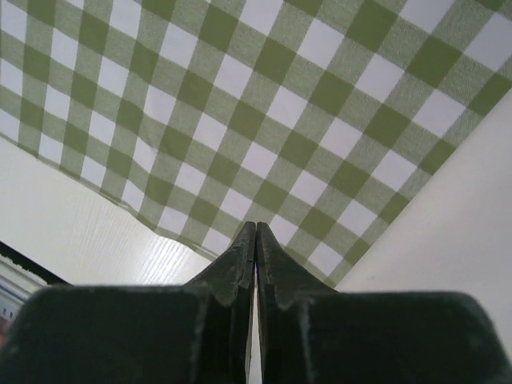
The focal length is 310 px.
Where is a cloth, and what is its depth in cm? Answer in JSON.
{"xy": [302, 116], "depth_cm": 24.2}
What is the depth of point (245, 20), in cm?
22.2
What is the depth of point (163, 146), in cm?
28.0
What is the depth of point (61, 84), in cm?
27.7
